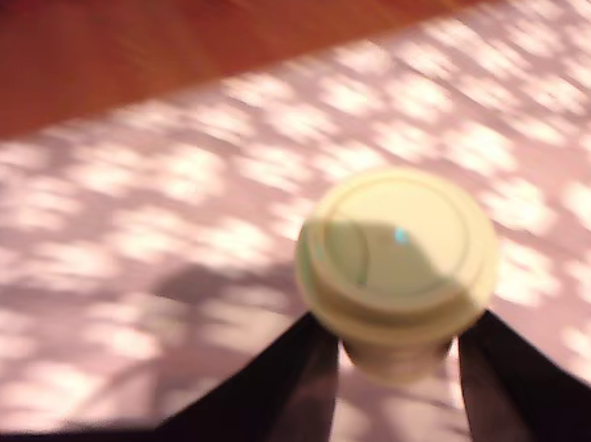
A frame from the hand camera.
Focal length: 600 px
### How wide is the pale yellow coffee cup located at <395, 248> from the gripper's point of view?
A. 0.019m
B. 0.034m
B.

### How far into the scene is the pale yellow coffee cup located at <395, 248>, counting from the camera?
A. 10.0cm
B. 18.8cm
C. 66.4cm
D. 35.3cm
A.

